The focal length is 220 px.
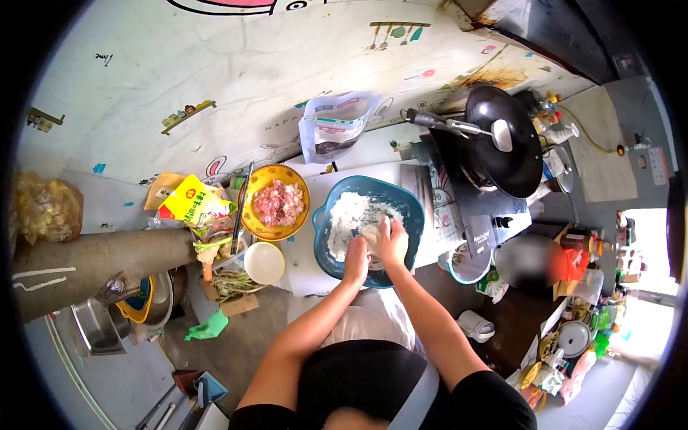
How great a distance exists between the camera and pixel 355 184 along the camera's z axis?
55.6cm

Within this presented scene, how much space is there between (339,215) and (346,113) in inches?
10.37

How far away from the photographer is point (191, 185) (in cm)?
35.9

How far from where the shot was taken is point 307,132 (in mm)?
399

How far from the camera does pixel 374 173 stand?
597mm

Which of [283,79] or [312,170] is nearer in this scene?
[283,79]

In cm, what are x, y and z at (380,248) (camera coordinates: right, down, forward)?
(7.2, 4.5, 47.1)

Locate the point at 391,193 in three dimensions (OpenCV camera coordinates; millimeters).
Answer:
(113, -87, 557)

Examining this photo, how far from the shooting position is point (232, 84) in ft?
0.707

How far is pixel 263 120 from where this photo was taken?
34.7cm

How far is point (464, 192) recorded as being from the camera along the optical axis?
583 mm

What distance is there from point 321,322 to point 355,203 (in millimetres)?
333

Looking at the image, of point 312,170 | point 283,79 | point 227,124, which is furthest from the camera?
point 312,170

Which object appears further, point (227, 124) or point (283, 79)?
point (227, 124)

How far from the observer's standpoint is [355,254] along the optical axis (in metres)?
0.457

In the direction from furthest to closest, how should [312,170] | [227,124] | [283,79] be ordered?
[312,170] → [227,124] → [283,79]

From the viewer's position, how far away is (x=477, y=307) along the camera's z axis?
1.345 m

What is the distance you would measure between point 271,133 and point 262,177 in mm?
144

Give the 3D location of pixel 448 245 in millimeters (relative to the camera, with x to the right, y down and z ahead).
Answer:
(324, 57, 651)

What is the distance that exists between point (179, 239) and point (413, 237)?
603mm

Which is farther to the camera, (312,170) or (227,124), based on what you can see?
(312,170)

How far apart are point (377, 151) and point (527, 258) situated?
1.141 m

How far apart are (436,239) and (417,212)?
0.157 meters
